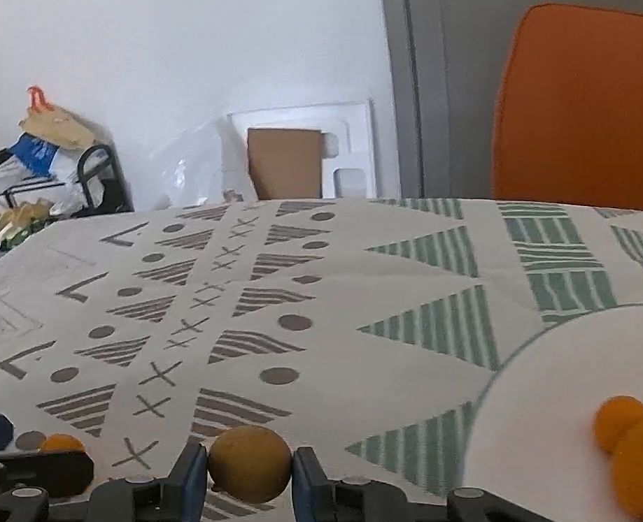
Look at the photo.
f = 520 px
Question: Less than 80 centimetres from the camera: is that where the point at x=486, y=268 is? True or false?
Answer: True.

Question: Taking the point at x=338, y=45 as the reference, how far behind it is the point at x=165, y=146 in depth?
Answer: 26 centimetres.

Question: Estimate the distance between the camera and the point at x=476, y=92.
Answer: 145 centimetres.

